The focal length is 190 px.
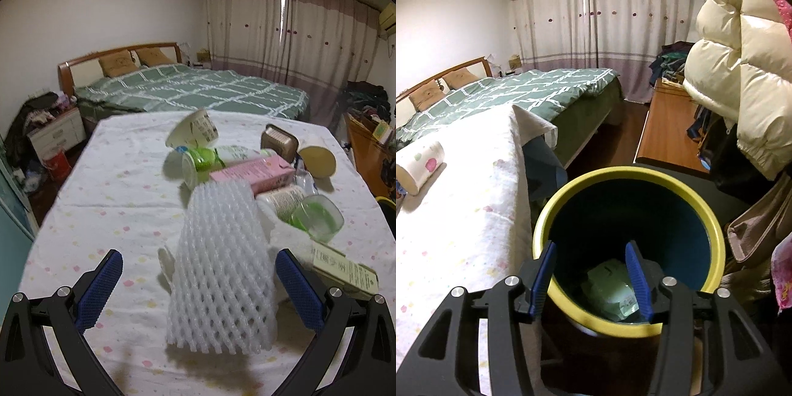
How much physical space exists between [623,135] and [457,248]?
1916 millimetres

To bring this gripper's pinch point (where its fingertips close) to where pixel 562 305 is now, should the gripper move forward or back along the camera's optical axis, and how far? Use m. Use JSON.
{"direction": "forward", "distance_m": 0.024}

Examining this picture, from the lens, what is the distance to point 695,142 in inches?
24.03

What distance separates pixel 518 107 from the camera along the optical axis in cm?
36.3

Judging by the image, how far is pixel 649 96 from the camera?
94.79 inches

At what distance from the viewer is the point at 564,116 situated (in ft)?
3.142

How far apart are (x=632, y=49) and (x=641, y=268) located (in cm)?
293.0

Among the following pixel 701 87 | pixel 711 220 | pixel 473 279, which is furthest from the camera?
pixel 701 87

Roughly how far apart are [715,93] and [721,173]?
166 mm

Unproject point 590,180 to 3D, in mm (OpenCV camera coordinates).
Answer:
(-5, -27, 279)

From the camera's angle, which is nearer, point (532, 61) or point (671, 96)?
point (671, 96)

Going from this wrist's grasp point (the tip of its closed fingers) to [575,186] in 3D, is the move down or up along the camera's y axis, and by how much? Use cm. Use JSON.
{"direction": "up", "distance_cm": 5.4}

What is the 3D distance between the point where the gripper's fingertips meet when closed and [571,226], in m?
0.157

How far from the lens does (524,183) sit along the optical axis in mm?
293

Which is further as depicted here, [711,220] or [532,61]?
[532,61]

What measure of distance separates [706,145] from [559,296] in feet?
1.845

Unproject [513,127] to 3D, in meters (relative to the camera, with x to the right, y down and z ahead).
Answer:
(-0.153, -0.136, 0.316)

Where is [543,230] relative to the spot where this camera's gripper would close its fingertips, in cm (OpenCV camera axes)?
(-5.8, 0.1, 8.7)

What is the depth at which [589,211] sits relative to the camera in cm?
30.3

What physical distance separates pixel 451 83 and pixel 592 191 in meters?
2.756

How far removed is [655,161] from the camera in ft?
1.737

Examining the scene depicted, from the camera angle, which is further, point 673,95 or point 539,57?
point 539,57

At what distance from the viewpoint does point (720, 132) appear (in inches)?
15.86

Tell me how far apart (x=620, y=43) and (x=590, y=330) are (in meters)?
3.012

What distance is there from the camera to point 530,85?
1378 mm

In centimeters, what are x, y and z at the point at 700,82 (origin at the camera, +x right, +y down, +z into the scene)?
(18.8, -20.3, 24.3)

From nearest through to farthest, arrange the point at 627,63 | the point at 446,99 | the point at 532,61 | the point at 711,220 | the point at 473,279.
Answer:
the point at 473,279 → the point at 711,220 → the point at 446,99 → the point at 627,63 → the point at 532,61
